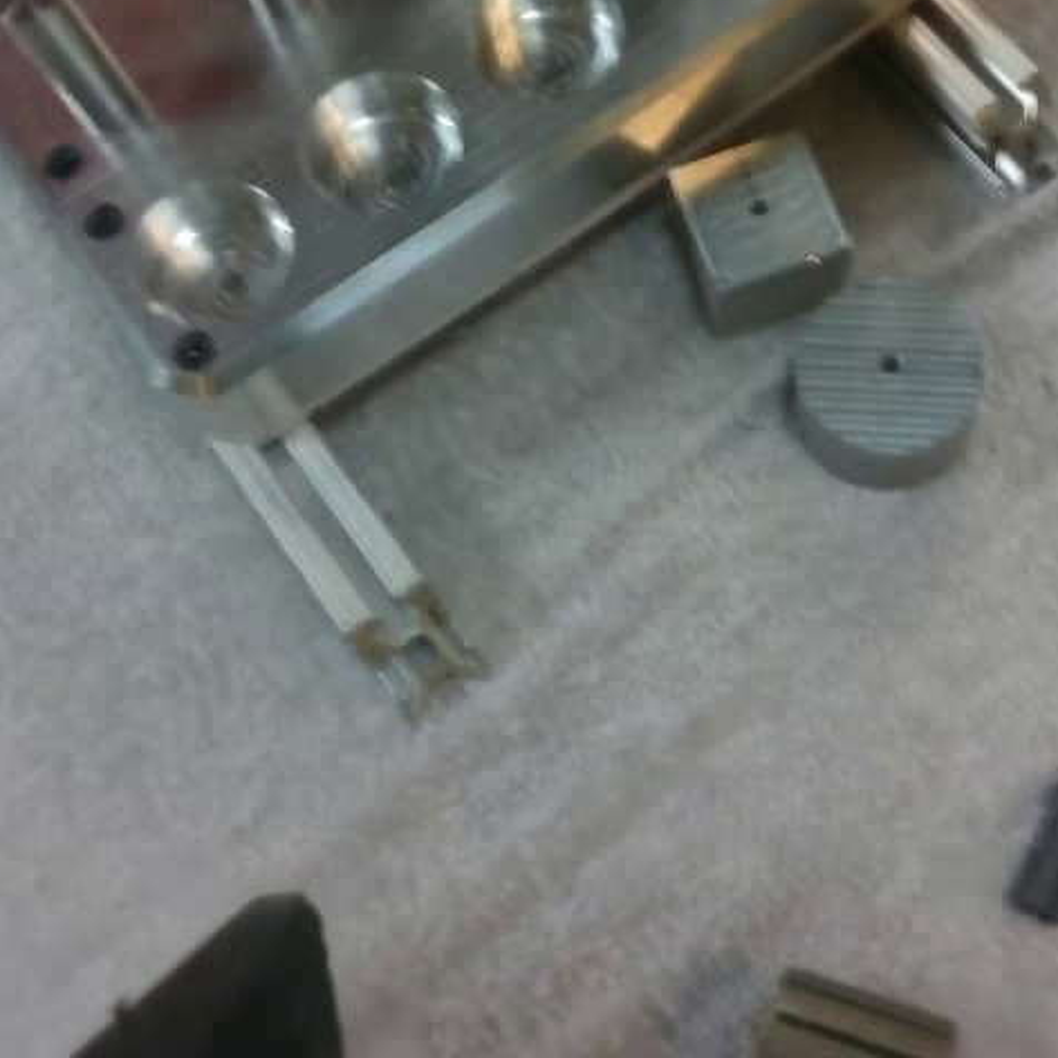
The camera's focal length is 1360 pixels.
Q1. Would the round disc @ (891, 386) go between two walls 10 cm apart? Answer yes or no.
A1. yes

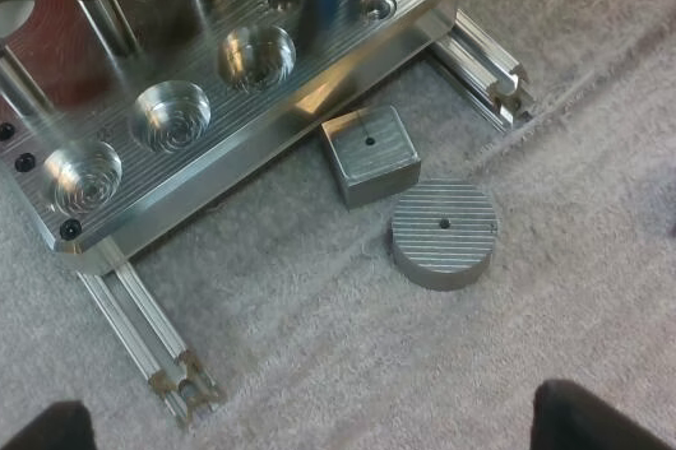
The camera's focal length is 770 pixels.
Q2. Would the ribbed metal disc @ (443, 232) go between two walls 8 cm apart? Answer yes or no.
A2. yes

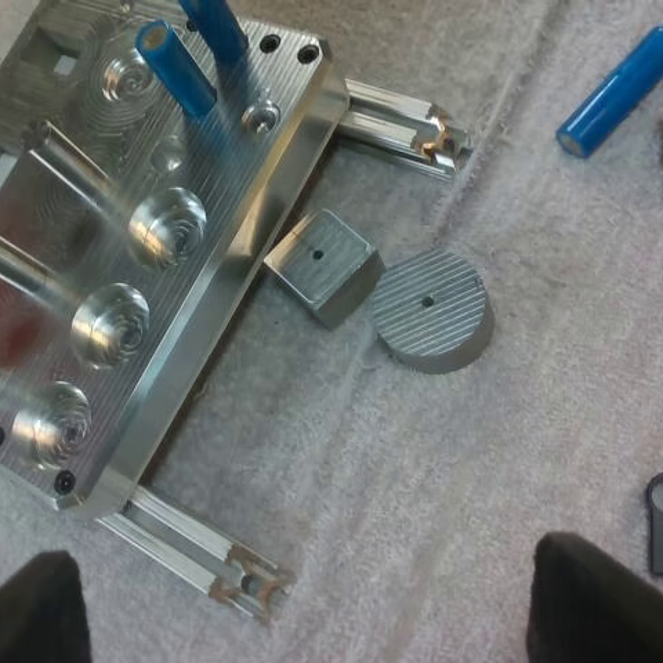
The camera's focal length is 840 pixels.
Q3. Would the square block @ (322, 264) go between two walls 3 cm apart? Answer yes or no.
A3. no

